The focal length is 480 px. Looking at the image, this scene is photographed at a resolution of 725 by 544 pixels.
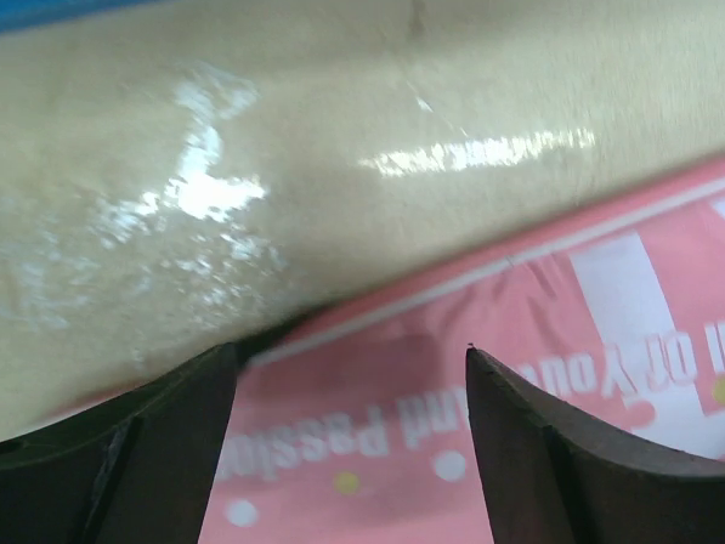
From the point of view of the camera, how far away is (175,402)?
0.10 metres

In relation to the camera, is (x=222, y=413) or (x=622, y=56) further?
(x=622, y=56)

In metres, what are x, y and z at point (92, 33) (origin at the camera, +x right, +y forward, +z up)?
(-0.098, 0.173, 0.086)

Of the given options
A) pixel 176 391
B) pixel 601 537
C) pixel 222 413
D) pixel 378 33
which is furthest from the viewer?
pixel 378 33

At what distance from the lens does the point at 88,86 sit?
0.18 m

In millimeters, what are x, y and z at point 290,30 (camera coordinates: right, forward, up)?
(-27, 176, 89)

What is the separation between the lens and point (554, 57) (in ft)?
0.59

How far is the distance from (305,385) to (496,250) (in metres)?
0.09

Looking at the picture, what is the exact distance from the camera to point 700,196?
0.584 ft

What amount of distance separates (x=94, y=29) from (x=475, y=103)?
0.469ft

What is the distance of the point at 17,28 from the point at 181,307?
0.11 metres

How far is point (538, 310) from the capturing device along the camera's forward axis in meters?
0.18

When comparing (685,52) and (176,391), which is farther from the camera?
(685,52)

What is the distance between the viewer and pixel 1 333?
0.19 meters

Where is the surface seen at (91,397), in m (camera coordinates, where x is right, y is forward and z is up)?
(-0.112, 0.196, -0.052)

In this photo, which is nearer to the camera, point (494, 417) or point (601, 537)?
point (601, 537)

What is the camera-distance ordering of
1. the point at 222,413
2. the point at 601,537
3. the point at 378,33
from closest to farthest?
the point at 601,537, the point at 222,413, the point at 378,33

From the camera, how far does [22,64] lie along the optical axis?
17.4 cm

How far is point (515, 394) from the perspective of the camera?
0.331ft

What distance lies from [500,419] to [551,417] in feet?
0.06

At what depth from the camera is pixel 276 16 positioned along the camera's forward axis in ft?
0.57

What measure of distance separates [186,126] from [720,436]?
0.25 metres

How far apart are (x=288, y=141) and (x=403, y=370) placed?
98 millimetres
